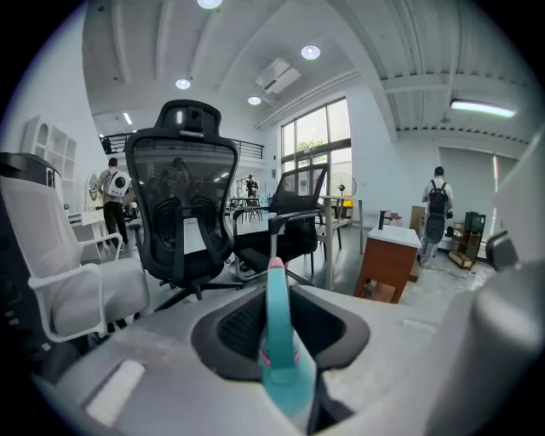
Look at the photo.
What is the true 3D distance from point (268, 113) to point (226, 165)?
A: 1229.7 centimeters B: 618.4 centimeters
B
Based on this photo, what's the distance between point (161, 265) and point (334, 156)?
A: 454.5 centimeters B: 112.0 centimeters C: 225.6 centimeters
A
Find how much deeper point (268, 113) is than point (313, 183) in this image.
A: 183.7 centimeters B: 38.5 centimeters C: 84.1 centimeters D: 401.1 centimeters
D
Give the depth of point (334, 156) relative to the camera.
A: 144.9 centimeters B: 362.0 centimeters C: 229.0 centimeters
B
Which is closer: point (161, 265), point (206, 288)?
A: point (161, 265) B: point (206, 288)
A
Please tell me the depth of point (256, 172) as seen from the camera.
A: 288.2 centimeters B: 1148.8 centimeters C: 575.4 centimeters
C
